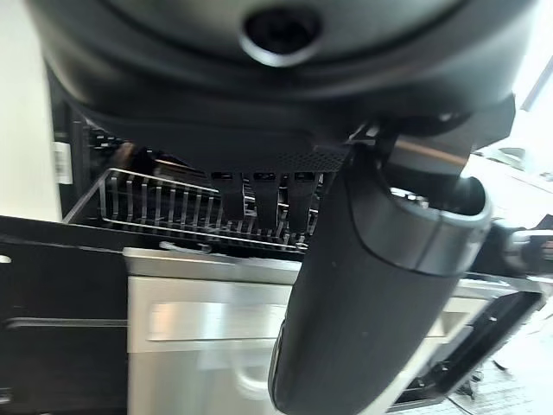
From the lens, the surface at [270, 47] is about forty-eight millimetres away.
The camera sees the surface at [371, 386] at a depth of eighty-one millimetres.
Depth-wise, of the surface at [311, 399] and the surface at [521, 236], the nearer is the surface at [311, 399].
